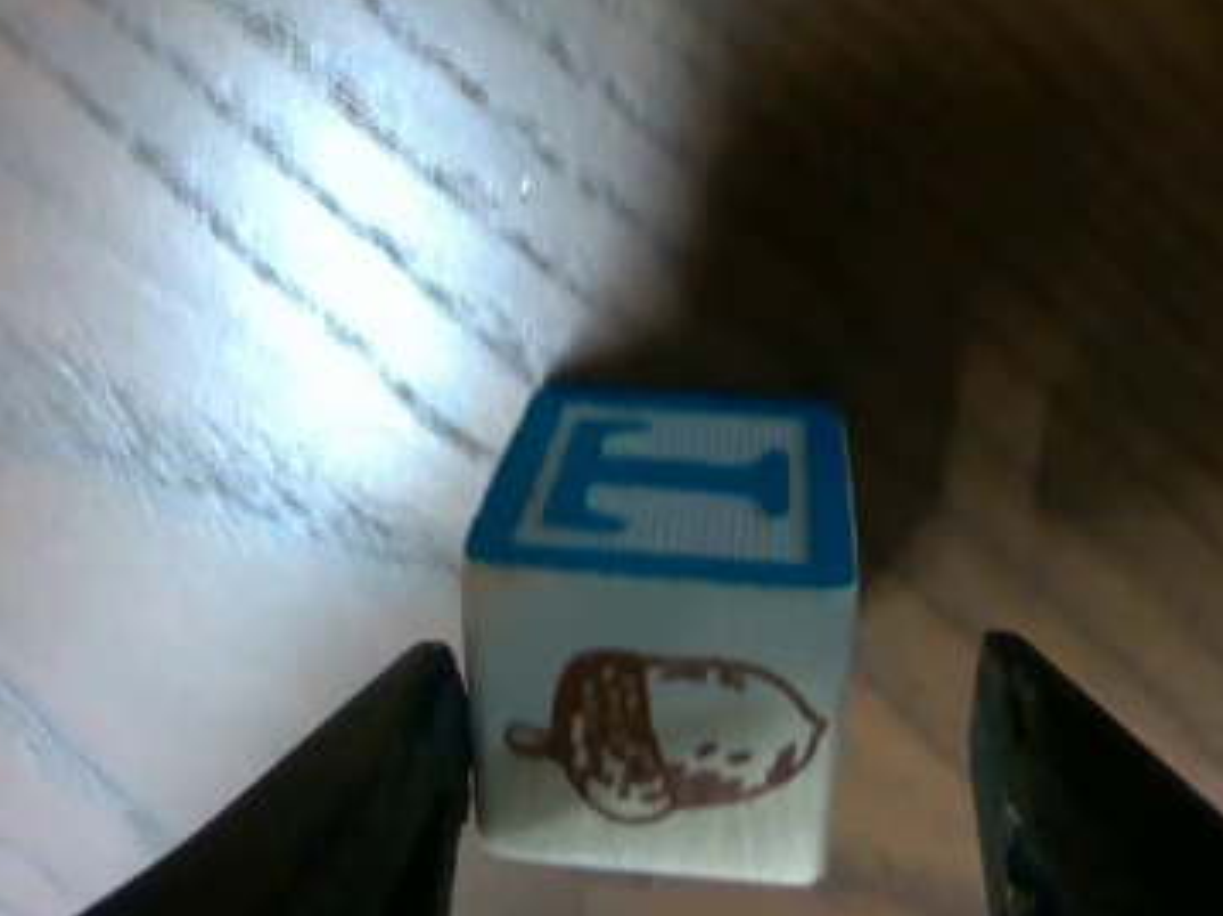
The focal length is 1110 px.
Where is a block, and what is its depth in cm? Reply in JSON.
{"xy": [664, 538], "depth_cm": 8.5}
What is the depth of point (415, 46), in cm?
9.7
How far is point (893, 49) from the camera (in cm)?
9.4
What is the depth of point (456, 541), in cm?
11.7
